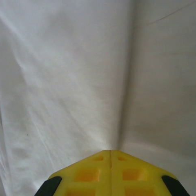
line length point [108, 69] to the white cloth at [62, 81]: 4.2 cm
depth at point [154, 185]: 5.6 cm
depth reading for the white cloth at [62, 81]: 12.2 cm
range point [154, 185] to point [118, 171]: 1.6 cm
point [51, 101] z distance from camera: 13.5 cm
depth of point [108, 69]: 9.7 cm
